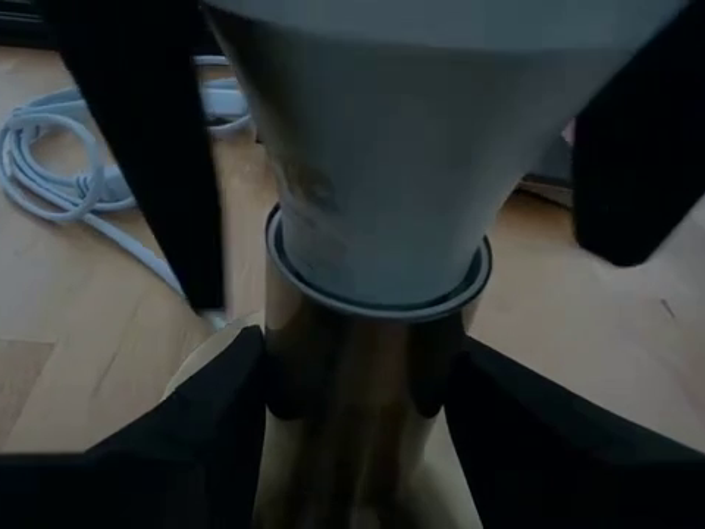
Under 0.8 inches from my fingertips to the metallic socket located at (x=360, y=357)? no
